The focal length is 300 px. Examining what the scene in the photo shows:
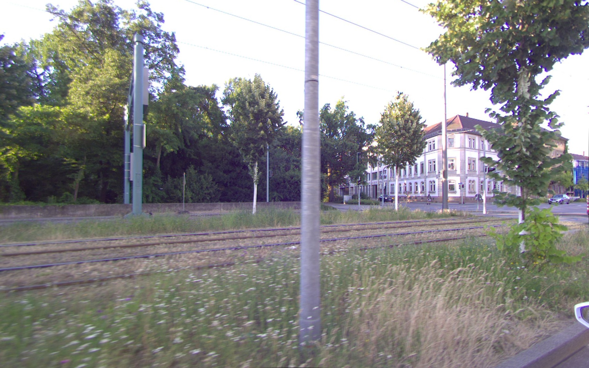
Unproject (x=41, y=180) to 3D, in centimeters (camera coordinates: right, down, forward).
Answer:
(-1809, -40, 2144)

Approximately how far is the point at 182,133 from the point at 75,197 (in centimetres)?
957

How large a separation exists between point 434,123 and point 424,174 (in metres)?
11.9

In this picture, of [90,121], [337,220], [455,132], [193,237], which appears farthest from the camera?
[455,132]

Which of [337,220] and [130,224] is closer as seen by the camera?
[130,224]

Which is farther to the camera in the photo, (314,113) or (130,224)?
(130,224)

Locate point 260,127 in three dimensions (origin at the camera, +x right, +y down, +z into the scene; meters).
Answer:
(-1.71, -2.68, 14.41)

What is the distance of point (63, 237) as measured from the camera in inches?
325

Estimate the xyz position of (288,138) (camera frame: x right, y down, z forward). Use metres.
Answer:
(-1.38, -7.56, 49.45)

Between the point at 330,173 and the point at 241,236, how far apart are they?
171 feet

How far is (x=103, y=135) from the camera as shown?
75.3 ft

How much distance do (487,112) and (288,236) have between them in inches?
214

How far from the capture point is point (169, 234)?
9.11m

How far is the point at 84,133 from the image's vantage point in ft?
66.4

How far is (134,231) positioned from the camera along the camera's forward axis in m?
9.54

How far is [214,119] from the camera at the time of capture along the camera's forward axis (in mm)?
49206

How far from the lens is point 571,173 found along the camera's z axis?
245 feet

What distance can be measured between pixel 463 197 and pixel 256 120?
48.8 m

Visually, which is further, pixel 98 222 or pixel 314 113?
pixel 98 222

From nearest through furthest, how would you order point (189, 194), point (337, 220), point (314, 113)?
point (314, 113) < point (337, 220) < point (189, 194)

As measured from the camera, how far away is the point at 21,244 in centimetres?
720

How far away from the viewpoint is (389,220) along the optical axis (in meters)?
13.5

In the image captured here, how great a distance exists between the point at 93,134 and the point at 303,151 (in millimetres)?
22931
